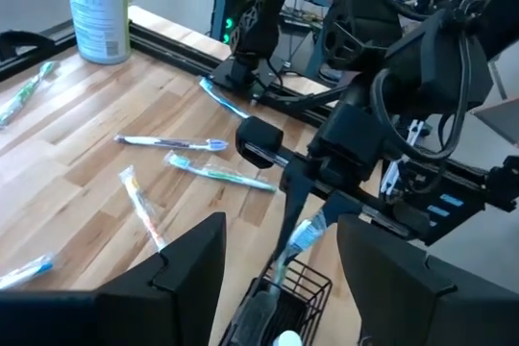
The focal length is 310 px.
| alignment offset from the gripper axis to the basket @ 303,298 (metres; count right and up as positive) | [0.06, -0.26] |
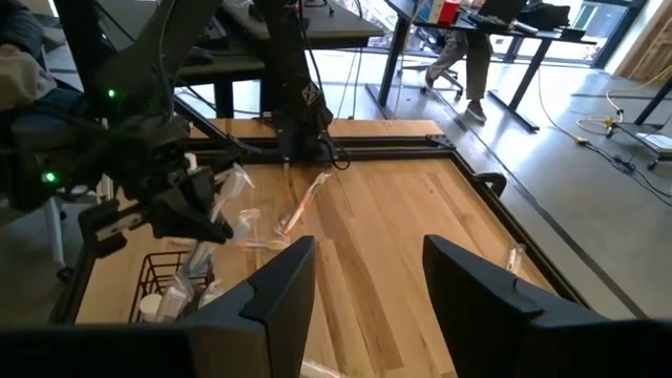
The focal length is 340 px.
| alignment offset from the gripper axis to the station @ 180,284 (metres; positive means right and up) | [-0.16, -0.13] |
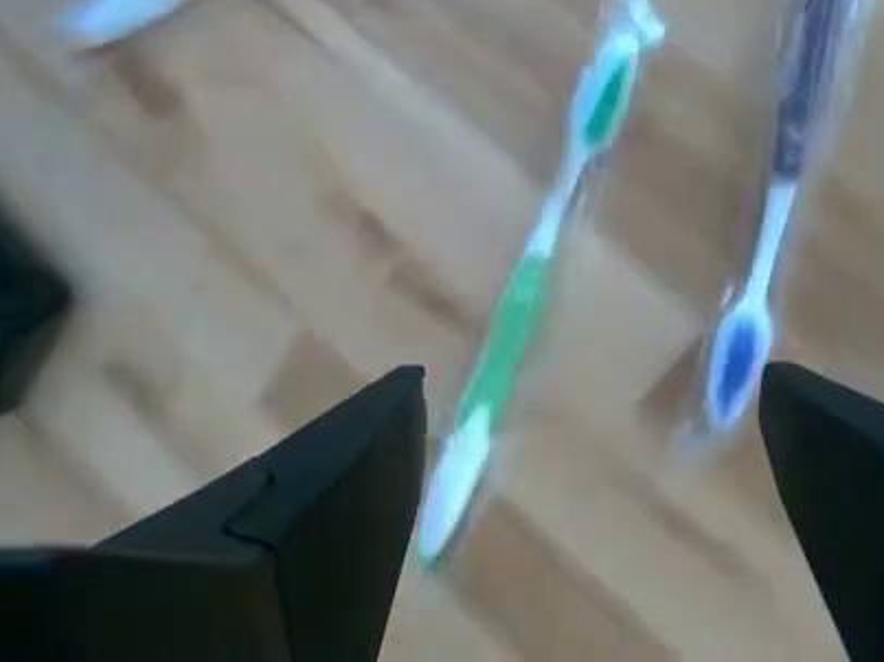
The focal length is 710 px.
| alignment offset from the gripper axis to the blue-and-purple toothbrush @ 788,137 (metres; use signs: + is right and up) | [0.05, 0.02] |
